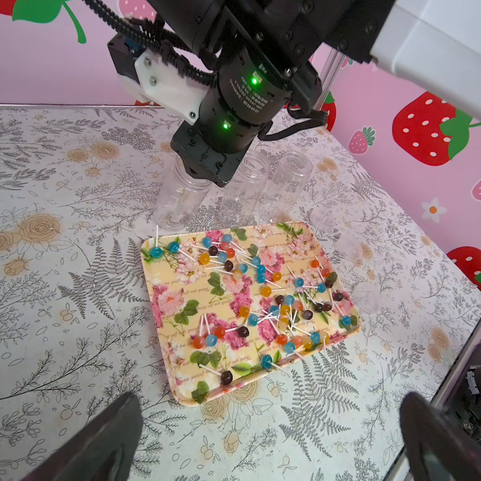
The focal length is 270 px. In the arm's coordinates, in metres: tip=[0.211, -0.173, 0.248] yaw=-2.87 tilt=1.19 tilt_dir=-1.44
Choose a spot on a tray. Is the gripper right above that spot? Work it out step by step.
Tray: at (175, 358)
Going straight down, the gripper lands at: (190, 458)
Error right in the picture ≈ -0.034 m
Error up in the picture ≈ 0.086 m
Picture right, in the arm's axes = (cos(yaw), sin(yaw)) = (cos(-2.87), sin(-2.87)) = (-0.963, -0.268)
Picture up, in the arm's axes = (-sin(yaw), cos(yaw)) = (0.268, -0.963)
Move = error right × picture right + error up × picture up = -0.034 × (-0.963, -0.268) + 0.086 × (0.268, -0.963) = (0.056, -0.074) m
Target = tip + move = (0.211, -0.173) + (0.056, -0.074) = (0.267, -0.247) m
Distance to move = √(0.056² + (-0.074)²) = 0.093 m
Lined up (within 0.02 m)? 0.093 ≥ 0.02, so no
